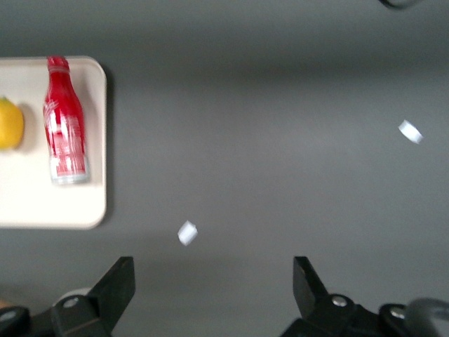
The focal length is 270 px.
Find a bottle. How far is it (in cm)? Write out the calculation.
Position in the image: (63, 109)
Opposite edges: (57, 56), (70, 183)
Span in the image = √((70 − 57)² + (183 − 56)²) = 128 px
True span ≈ 19.6 cm
Distance from the camera = focal length × true span ÷ span in the image = 270 × 19.6 ÷ 128 = 41.3 cm
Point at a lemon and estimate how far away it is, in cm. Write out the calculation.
Position in the image: (11, 117)
Opposite edges: (11, 102), (11, 147)
Span in the image = 147 − 102 = 45 px
True span ≈ 7.0 cm
Distance from the camera = focal length × true span ÷ span in the image = 270 × 7.0 ÷ 45 = 42.0 cm
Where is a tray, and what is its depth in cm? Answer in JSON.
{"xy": [33, 203], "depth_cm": 44.0}
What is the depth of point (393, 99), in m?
0.415
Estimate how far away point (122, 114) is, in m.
0.435
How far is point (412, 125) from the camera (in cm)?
41.4
